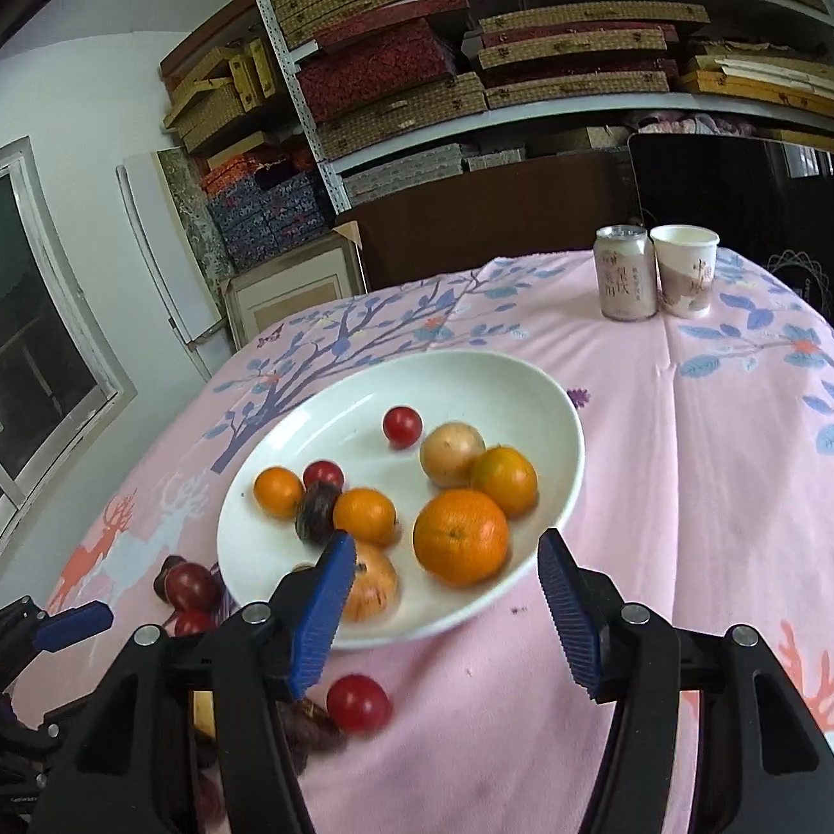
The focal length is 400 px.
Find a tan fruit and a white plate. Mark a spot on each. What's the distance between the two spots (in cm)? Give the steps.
Tan fruit: at (451, 453), depth ≈ 23.6 cm
White plate: at (529, 385), depth ≈ 27.7 cm
Gap in the image plane ≈ 7.3 cm
Depth gap = 27.7 - 23.6 = 4.1 cm
Straight-line distance = √(gap in the image plane² + depth gap²) = √(7.3² + 4.1²) = 8.4 cm
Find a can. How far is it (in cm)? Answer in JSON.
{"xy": [625, 272], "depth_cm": 33.2}
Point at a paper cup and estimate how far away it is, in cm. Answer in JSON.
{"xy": [684, 270], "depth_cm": 30.3}
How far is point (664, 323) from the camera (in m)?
0.341
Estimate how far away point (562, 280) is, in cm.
47.4
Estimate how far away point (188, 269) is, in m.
1.213
